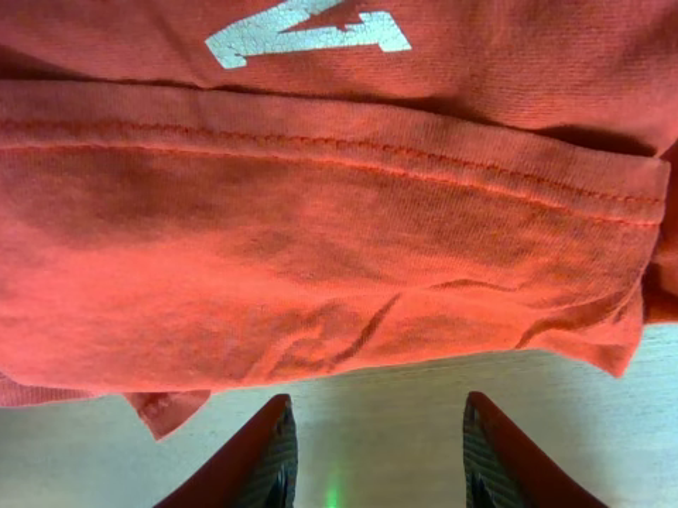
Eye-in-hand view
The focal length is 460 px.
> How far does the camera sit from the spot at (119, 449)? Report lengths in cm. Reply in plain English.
Around 28.8 centimeters.
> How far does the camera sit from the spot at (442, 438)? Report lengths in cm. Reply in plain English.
Around 25.0 centimeters.
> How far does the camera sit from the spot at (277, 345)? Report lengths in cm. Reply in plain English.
Around 10.1 centimeters.
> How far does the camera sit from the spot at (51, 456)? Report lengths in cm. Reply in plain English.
Around 30.1 centimeters.
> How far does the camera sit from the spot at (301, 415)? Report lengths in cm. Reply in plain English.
Around 24.4 centimeters.
